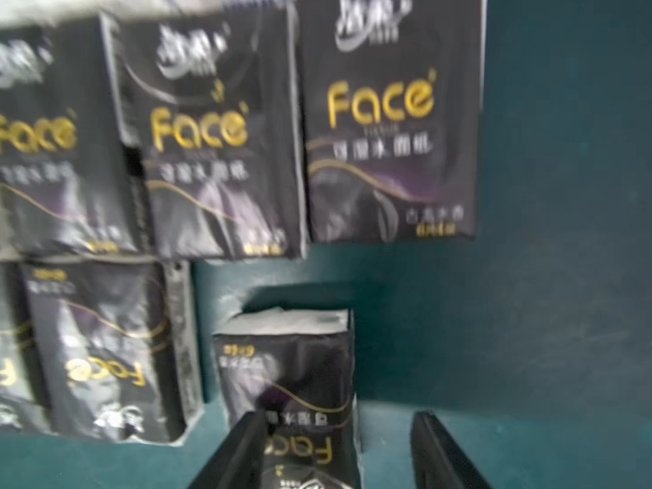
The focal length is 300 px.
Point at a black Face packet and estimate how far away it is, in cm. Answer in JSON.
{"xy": [210, 68], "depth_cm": 8.1}
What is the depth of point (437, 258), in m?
0.11
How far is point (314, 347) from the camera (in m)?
0.09
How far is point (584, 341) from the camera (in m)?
0.11
